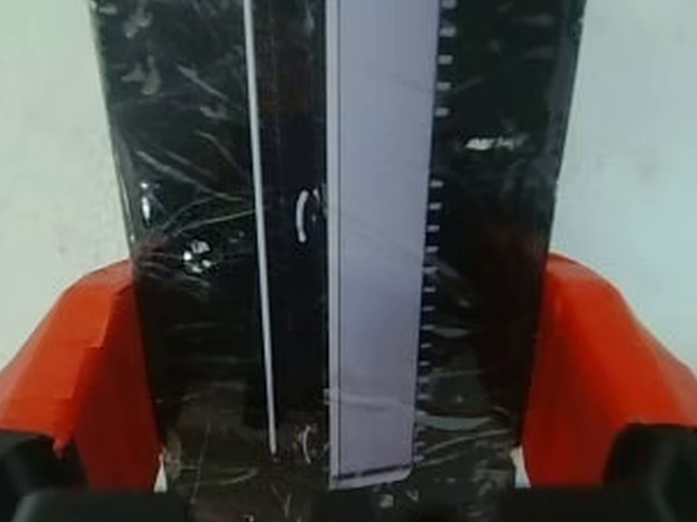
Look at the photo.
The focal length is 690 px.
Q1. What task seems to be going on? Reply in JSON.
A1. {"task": "gripping or handling a dark, plastic-wrapped rectangular object"}

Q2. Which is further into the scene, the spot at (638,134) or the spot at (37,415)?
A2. The spot at (638,134)

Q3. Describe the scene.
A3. A dark, glossy rectangular object, apparently wrapped in clear plastic, fills the middle of the view. It has a thin white line, a wide pale lavender stripe and a row of small light marks running along it. Red gripper fingers are on either side, with a plain pale surface behind.

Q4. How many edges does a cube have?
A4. 12 edges

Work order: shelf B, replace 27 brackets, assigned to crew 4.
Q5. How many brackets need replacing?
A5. The work order calls for replacing 27 brackets.

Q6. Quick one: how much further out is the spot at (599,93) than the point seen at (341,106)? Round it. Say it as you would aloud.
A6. Nine centimetres

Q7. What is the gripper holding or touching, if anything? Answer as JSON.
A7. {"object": "dark glossy rectangular item with a pale stripe", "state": "appears held between the fingers"}

